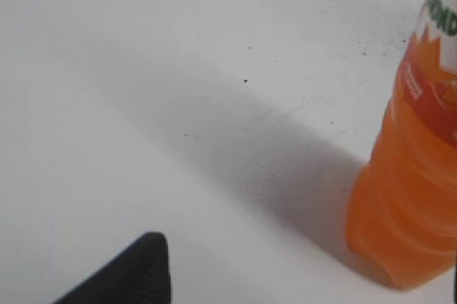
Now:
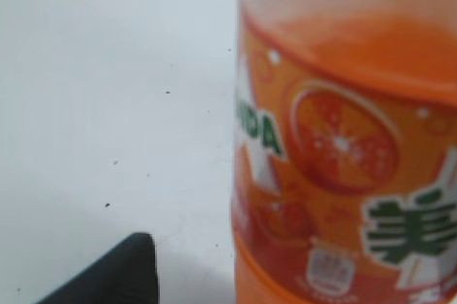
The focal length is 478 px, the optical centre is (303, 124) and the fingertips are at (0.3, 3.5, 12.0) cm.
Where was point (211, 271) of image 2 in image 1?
[327, 142]
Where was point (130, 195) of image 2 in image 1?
[261, 76]
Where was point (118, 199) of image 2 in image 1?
[253, 77]
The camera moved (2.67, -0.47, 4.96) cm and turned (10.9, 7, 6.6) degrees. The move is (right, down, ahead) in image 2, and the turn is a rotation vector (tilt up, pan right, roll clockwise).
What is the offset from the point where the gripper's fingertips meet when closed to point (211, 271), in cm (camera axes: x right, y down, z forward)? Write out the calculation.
Same point in image 1: (327, 142)
Lens distortion: small
With the camera's turn undone = (327, 142) rotated by (-10.9, -7, -6.6) degrees = (276, 235)
Shift in x = 276 - 211 = 65 px
Pixels from centre = 276 - 303 = -27 px
Depth = (focal length · move right - pixels from centre · move ahead) / shift = (478 · 2.67 - (-27) · 4.96) / 65 = (1276.26 - (-133.92)) / 65 = 1410.18 / 65 = 21.7 cm
Right of the camera = (x - centre x) · depth / focal length = (211 - 303) · 21.7 / 478 = -4.2 cm
Down from the camera = (y - centre y) · depth / focal length = (271 - 124) · 21.7 / 478 = 6.7 cm
From the fingertips = (right, down, depth) - fingertips = (-4.2, 6.7, 21.7) - (0.3, 3.5, 12.0) = (-4.5, 3.2, 9.7) cm
Between the fingers? no
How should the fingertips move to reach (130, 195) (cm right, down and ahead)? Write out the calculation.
Same point in image 1: (261, 76)
Lens distortion: small
With the camera's turn undone = (261, 76) rotated by (-10.9, -7, -6.6) degrees = (201, 176)
Shift in x = 201 - 130 = 71 px
Pixels from centre = 201 - 303 = -102 px
Depth = (focal length · move right - pixels from centre · move ahead) / shift = (478 · 2.67 - (-102) · 4.96) / 71 = (1276.26 - (-505.92)) / 71 = 1782.18 / 71 = 25.1 cm
Right of the camera = (x - centre x) · depth / focal length = (130 - 303) · 25.1 / 478 = -9.1 cm
Down from the camera = (y - centre y) · depth / focal length = (195 - 124) · 25.1 / 478 = 3.7 cm
From the fingertips = (right, down, depth) - fingertips = (-9.1, 3.7, 25.1) - (0.3, 3.5, 12.0) = (-9.4, 0.2, 13.1) cm
Between the fingers? no
